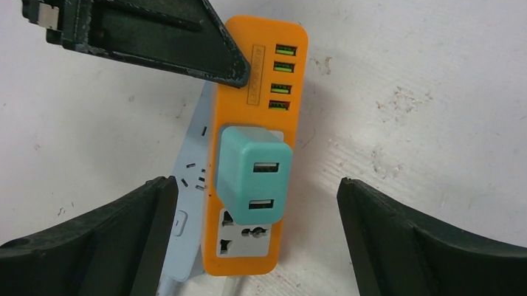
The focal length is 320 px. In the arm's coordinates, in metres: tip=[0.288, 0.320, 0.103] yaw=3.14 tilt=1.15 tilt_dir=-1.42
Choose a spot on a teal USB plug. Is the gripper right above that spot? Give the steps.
Teal USB plug: pixel (251, 179)
Where the gripper would land: (256, 183)
Offset right in the image ~ 0.000 m
Offset up in the image ~ 0.001 m
Image right, in the arm's axes = (cos(yaw), sin(yaw)) = (cos(3.14), sin(3.14)) = (-1.000, 0.002)
Image up, in the arm's axes = (-sin(yaw), cos(yaw)) = (-0.002, -1.000)
Move = offset right * image right + offset up * image up = 0.000 * (-1.000, 0.002) + 0.001 * (-0.002, -1.000) = (0.000, -0.001) m
New position = tip + move = (0.288, 0.320) + (0.000, -0.001) = (0.288, 0.319) m
Length of the move = sqrt(0.000**2 + (-0.001)**2) = 0.001 m
Lined up (within 0.02 m)? 0.001 < 0.02, so yes
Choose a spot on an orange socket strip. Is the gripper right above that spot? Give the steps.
Orange socket strip: pixel (262, 105)
Where the gripper would land: (256, 183)
Offset right in the image ~ -0.005 m
Offset up in the image ~ 0.048 m
Image right, in the arm's axes = (cos(yaw), sin(yaw)) = (cos(3.14), sin(3.14)) = (-1.000, 0.002)
Image up, in the arm's axes = (-sin(yaw), cos(yaw)) = (-0.002, -1.000)
Move = offset right * image right + offset up * image up = -0.005 * (-1.000, 0.002) + 0.048 * (-0.002, -1.000) = (0.005, -0.048) m
New position = tip + move = (0.288, 0.320) + (0.005, -0.048) = (0.293, 0.272) m
Length of the move = sqrt(0.005**2 + (-0.048)**2) = 0.048 m
Lined up (within 0.02 m)? 0.048 >= 0.02, so no
